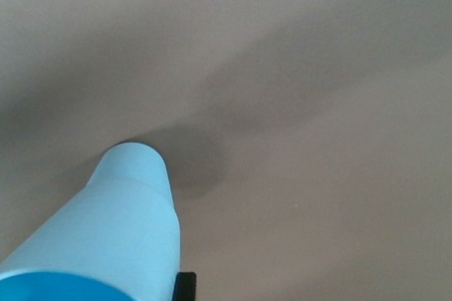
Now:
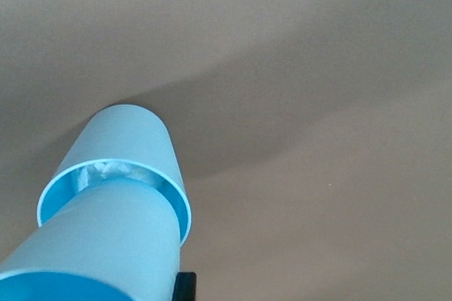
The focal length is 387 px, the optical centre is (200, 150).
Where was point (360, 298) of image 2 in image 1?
[331, 300]
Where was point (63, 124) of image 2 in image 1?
[85, 154]
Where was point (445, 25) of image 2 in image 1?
[383, 83]
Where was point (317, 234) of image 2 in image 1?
[290, 245]
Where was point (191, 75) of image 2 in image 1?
[184, 119]
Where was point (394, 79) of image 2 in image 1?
[346, 123]
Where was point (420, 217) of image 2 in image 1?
[377, 232]
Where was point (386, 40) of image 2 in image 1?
[337, 94]
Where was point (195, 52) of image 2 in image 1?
[187, 102]
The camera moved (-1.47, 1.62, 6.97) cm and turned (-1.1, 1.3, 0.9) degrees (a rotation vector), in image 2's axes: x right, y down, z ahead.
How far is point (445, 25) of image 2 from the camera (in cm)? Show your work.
In image 1: (383, 83)
Lens distortion: small
Corrected for the turn = (383, 83) rotated by (1.1, -1.3, -0.9) degrees = (372, 73)
Disparity in x = 372 - 445 = -73 px
Pixels from centre = 372 - 200 = 172 px
Depth = (focal length × move right - pixels from centre × move ahead) / disparity = (387 × (-1.47) - 172 × 6.97) / (-73) = (-568.89 - 1198.84) / (-73) = -1767.73 / (-73) = 24.2 cm
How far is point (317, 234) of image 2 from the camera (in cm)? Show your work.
In image 1: (290, 245)
Lens distortion: small
Corrected for the turn = (290, 245) rotated by (1.1, -1.3, -0.9) degrees = (282, 235)
Disparity in x = 282 - 317 = -35 px
Pixels from centre = 282 - 200 = 82 px
Depth = (focal length × move right - pixels from centre × move ahead) / disparity = (387 × (-1.47) - 82 × 6.97) / (-35) = (-568.89 - 571.54) / (-35) = -1140.43 / (-35) = 32.6 cm
